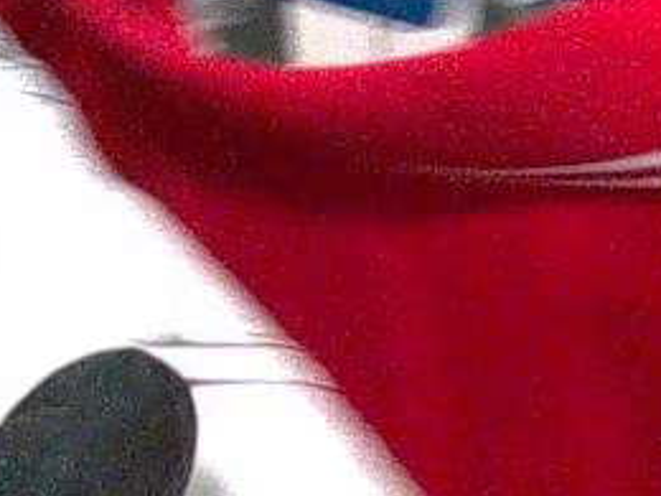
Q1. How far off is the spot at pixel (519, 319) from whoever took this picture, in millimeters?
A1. 177 millimeters

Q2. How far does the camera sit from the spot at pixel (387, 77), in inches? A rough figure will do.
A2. 7 inches

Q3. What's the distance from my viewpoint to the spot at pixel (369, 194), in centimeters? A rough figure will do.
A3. 19 centimeters

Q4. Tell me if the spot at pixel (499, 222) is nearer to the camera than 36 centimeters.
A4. Yes

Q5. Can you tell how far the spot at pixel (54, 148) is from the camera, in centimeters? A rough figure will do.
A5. 17 centimeters

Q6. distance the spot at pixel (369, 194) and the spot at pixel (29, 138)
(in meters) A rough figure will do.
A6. 0.06 meters

